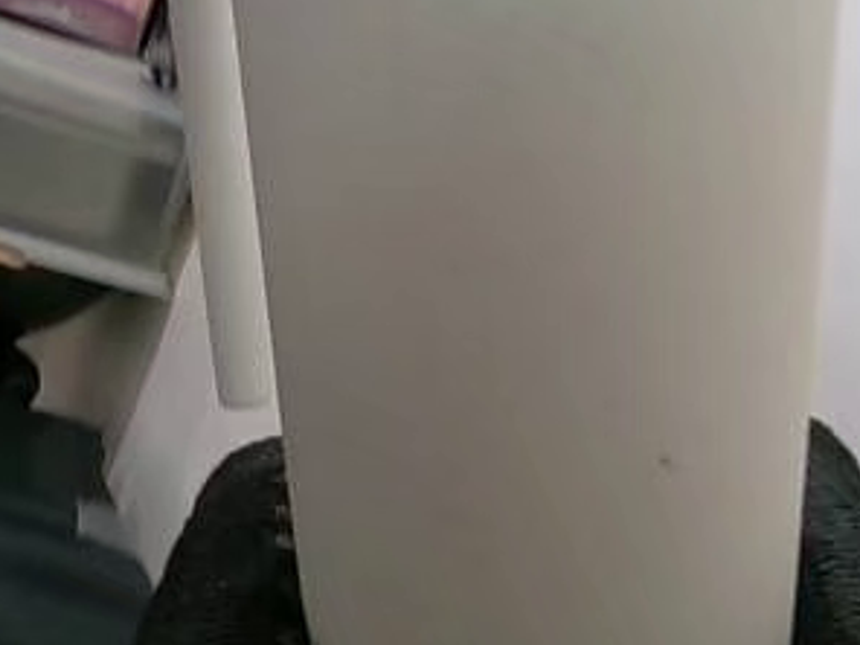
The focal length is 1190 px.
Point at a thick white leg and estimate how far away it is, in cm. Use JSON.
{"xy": [533, 321], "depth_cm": 5.6}
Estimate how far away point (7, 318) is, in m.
0.843
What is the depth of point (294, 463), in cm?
6.3
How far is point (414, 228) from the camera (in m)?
0.056
